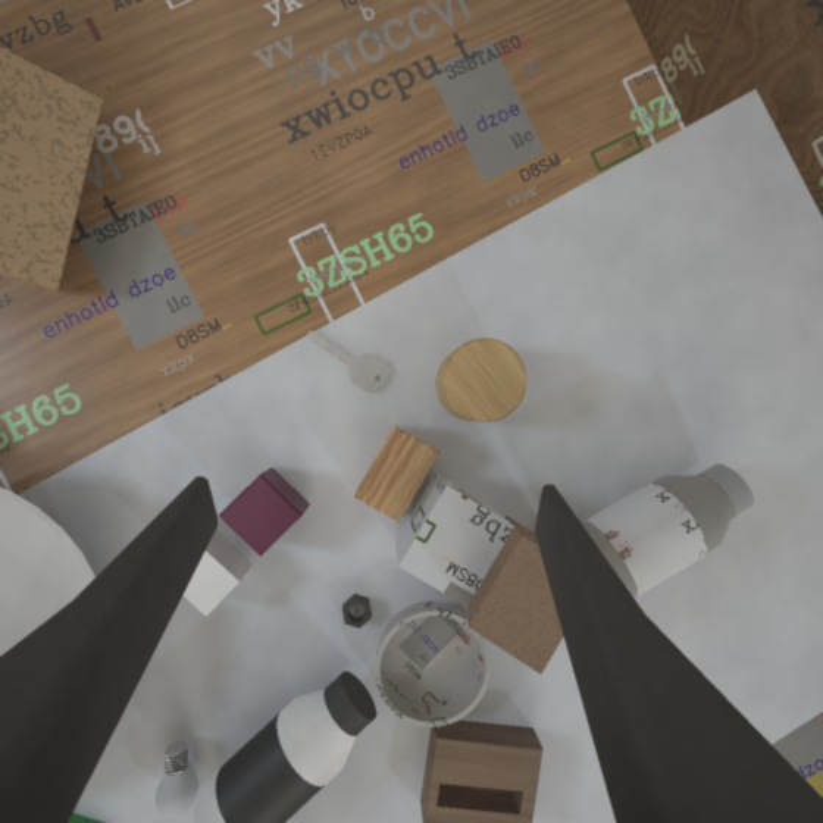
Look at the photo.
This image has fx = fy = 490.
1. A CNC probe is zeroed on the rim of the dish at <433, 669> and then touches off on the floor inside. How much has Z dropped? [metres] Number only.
0.016
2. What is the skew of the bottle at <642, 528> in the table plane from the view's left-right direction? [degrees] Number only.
29
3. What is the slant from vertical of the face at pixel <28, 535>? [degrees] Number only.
57
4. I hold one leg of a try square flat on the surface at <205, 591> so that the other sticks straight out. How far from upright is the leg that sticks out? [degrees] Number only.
0
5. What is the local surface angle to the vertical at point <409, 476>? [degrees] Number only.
90
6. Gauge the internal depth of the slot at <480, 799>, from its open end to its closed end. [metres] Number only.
0.016
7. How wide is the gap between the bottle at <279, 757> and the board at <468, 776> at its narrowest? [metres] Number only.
0.039
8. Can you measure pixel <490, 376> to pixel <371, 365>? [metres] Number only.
0.074
